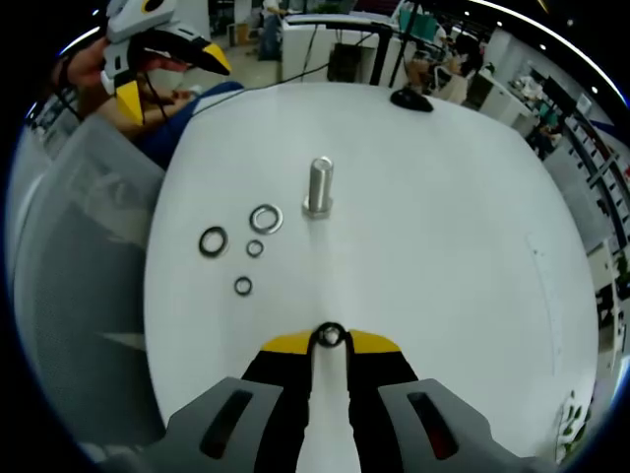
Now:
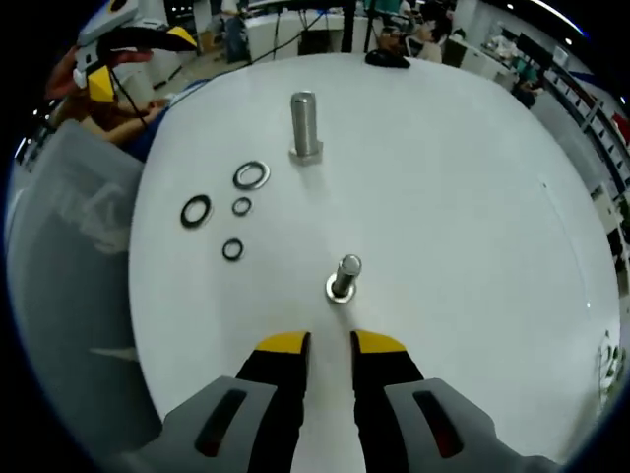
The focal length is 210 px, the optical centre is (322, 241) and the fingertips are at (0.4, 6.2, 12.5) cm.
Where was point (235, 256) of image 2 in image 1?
[245, 292]
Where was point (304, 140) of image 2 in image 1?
[317, 200]
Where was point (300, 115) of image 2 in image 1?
[317, 180]
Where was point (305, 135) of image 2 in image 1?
[318, 196]
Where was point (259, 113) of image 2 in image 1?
[280, 150]
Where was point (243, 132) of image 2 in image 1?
[262, 169]
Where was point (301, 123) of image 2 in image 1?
[317, 187]
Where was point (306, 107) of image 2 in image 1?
[323, 176]
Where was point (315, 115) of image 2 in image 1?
[330, 180]
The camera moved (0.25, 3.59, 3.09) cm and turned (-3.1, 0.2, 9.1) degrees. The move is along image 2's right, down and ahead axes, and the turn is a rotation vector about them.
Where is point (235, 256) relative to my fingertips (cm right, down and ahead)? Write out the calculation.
Match in image 1: (245, 292)
Lens distortion: too large to triangulate
Depth ≈ 14.7 cm
Right of the camera ≈ -6.4 cm
Down from the camera ≈ 1.2 cm
Offset = (right, down, depth) - fingertips = (-6.4, 1.2, 14.7) - (0.4, 6.2, 12.5) = (-6.8, -5.0, 2.2) cm
Between the fingers? no
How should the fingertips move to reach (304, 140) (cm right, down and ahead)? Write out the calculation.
Match in image 1: (317, 200)
Lens distortion: too large to triangulate
Depth ≈ 16.1 cm
Right of the camera ≈ -1.5 cm
Down from the camera ≈ -8.4 cm
Offset = (right, down, depth) - fingertips = (-1.5, -8.4, 16.1) - (0.4, 6.2, 12.5) = (-1.9, -14.6, 3.6) cm
Between the fingers? no
